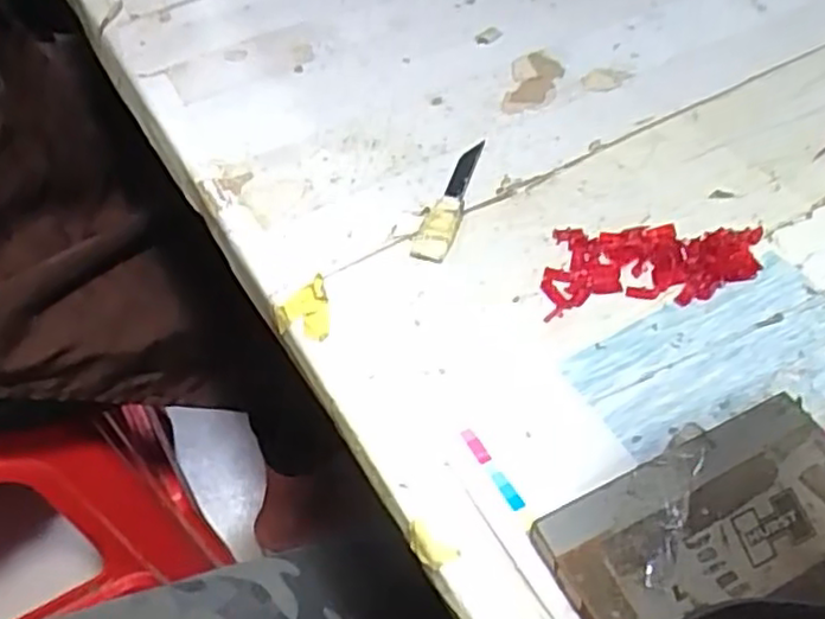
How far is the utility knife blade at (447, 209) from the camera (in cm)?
34.2
